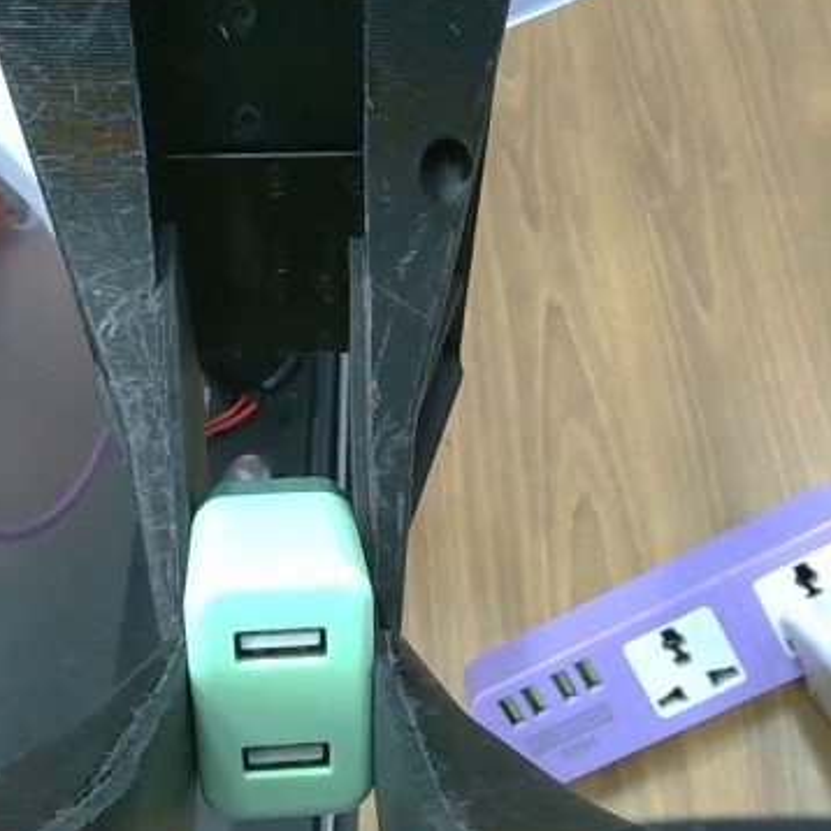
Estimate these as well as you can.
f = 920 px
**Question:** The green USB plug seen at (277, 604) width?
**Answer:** 1.0 inches

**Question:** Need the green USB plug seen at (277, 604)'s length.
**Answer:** 2.1 inches

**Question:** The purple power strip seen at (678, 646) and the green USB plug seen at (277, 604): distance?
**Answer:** 9.5 inches

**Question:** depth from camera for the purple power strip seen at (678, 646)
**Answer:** 12.9 inches

